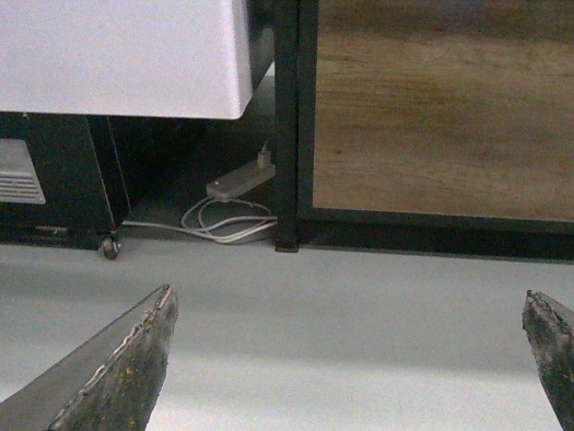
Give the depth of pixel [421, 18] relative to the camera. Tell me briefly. The distance between the lens and pixel [421, 18] is 694 millimeters.
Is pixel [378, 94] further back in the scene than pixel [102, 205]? no
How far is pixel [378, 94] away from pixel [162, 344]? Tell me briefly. The vector from pixel [378, 94] to pixel [162, 344] has a length of 745 millimeters.
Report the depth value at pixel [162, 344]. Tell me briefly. Relative to the camera, pixel [162, 344] sits at a depth of 93 millimeters.
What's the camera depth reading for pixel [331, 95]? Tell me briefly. From the lens, pixel [331, 95] is about 784 millimeters away.
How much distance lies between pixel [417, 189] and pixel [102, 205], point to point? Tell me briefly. Taking depth into account, pixel [417, 189] and pixel [102, 205] are 660 millimeters apart.
